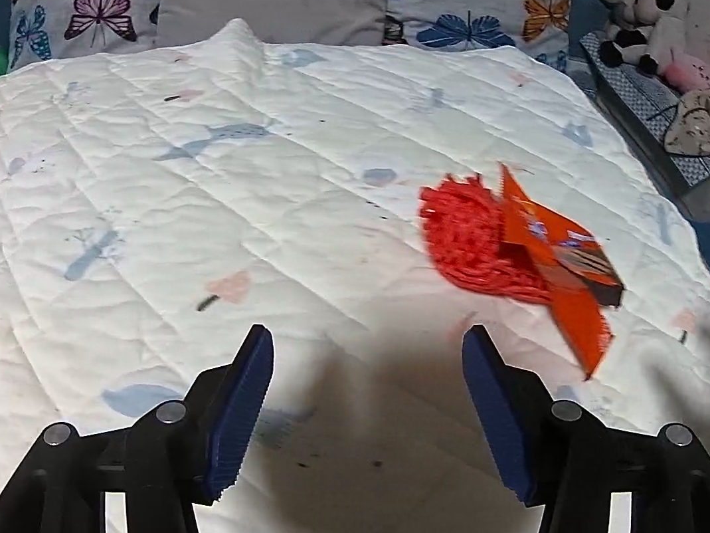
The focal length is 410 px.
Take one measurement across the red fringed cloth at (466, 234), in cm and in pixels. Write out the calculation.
Real size ≈ 7.2 cm
Endpoints: (438, 183), (501, 298)
Apparent size = √((501 − 438)² + (298 − 183)²) = 131 px
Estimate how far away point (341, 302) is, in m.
0.212
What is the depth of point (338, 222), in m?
0.249
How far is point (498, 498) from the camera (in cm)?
15.0
